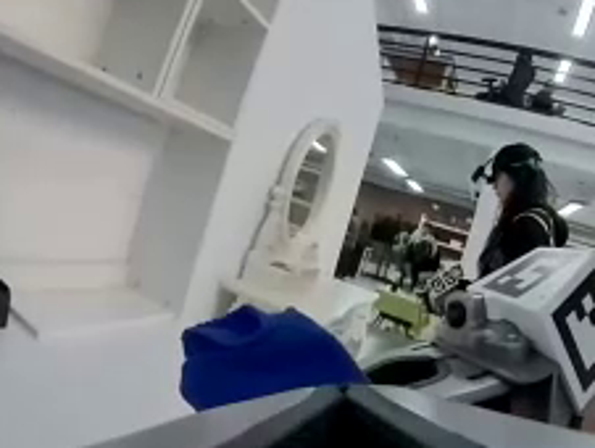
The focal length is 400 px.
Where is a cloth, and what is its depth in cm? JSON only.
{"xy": [251, 354], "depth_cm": 16.6}
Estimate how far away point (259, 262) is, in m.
1.726
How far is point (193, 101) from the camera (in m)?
1.061
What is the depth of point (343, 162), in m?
2.566
